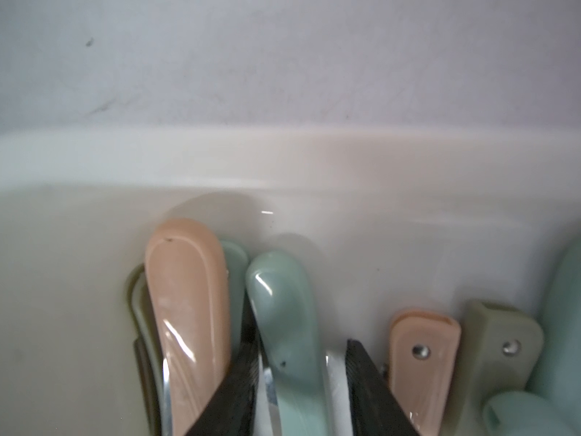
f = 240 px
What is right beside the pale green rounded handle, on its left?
A peach-coloured handle and another green one
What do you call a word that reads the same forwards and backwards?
A palindrome
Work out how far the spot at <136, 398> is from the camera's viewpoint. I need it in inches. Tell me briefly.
About 4.6 inches from the camera.
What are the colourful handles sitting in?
A white container
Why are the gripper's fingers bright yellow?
They aren't yellow; they're black.
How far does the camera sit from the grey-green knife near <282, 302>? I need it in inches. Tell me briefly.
3.4 inches or so.
